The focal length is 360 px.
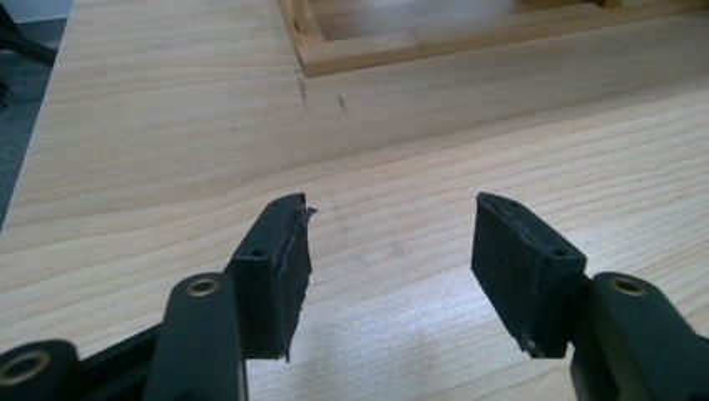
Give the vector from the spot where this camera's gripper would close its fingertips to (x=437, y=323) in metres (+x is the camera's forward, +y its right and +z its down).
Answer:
(0.027, 0.022, 0.040)

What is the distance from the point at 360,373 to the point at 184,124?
0.160 meters

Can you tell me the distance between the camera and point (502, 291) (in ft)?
0.290

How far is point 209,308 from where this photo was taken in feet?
0.206

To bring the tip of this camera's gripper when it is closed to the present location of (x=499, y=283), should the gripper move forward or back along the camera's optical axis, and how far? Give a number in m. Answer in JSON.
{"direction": "back", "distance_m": 0.023}

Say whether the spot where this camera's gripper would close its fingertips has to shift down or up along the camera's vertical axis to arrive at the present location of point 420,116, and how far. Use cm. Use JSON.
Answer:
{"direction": "up", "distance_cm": 5.6}

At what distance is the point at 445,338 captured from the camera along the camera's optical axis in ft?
0.451

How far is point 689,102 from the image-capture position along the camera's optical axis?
0.221m

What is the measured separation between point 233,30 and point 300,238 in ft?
0.744

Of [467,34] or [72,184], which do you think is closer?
[72,184]

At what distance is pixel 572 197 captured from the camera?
0.580 feet

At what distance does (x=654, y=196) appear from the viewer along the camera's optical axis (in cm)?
17.8

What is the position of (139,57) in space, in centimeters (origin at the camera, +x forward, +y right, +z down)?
(23.9, -14.3, -9.5)

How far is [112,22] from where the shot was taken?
264 mm

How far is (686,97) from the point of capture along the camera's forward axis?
0.223 meters

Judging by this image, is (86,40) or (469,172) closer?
(469,172)

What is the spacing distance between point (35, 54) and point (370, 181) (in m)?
1.261

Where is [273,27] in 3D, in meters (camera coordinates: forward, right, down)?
(0.262, -0.059, -0.126)

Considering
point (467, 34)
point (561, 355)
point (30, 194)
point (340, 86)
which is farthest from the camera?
point (467, 34)

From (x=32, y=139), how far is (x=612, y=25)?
1.282 feet

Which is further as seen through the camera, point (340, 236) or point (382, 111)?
point (382, 111)

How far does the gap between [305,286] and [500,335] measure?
86 mm

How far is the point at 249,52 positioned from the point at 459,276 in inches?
7.76

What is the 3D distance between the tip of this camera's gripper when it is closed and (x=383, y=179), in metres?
0.070

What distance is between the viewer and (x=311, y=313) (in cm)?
14.2

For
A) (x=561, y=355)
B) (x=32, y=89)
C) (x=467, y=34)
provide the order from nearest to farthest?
(x=561, y=355), (x=467, y=34), (x=32, y=89)

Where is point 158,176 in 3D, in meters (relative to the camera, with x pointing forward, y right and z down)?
(0.181, -0.098, -0.012)
